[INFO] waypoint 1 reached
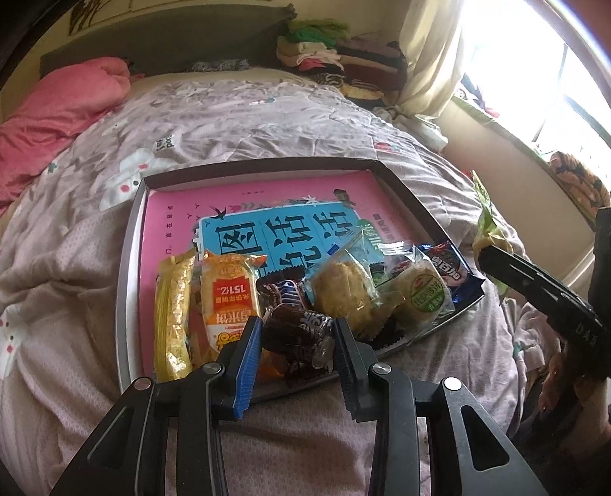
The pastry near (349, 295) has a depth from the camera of 0.145 m.
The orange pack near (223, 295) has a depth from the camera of 0.149 m.
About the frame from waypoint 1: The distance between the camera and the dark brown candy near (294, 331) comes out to 0.112 m.
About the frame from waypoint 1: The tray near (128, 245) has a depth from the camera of 0.157 m.
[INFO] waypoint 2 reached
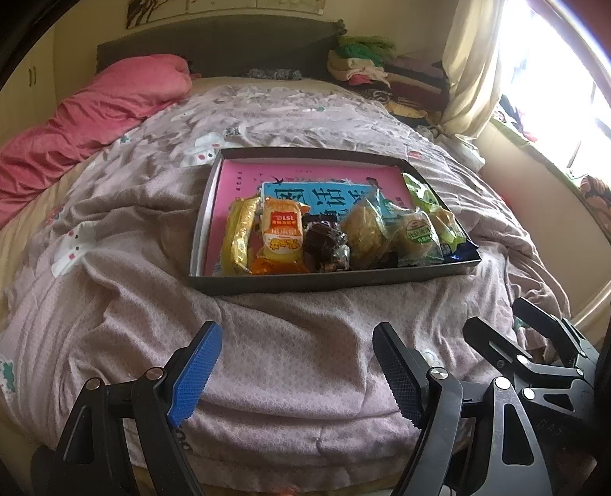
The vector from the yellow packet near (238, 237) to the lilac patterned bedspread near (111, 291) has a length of 0.127 m.
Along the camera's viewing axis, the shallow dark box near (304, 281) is 0.184 m out.
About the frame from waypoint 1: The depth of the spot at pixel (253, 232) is 0.220 m.
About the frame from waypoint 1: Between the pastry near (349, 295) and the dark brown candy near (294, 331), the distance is 0.048 m.
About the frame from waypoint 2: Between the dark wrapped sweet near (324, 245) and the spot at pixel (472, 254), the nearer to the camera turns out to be the dark wrapped sweet near (324, 245).
